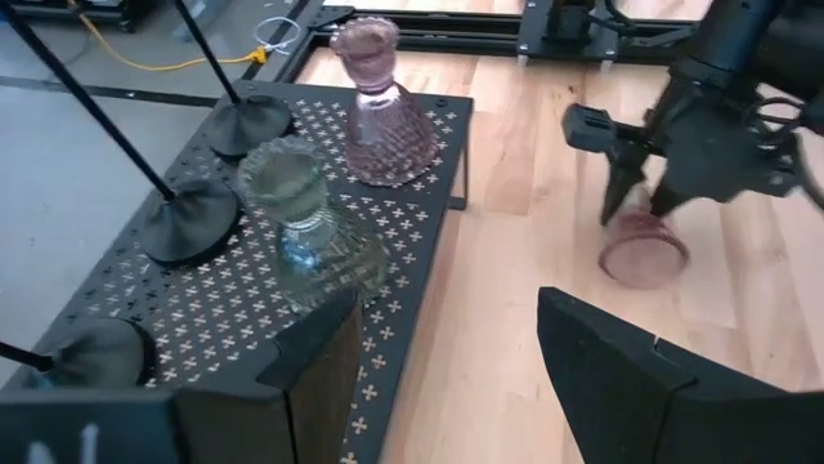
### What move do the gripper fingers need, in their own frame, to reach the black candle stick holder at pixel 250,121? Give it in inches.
5.3 inches left, then 1.1 inches up, then 8.9 inches forward

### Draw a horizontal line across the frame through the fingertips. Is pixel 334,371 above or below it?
below

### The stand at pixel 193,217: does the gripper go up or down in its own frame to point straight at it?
down

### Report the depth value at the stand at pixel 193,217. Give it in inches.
about 10.4 inches

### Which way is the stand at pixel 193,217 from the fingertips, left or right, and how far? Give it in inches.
6.0 inches left

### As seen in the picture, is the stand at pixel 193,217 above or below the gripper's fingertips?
above

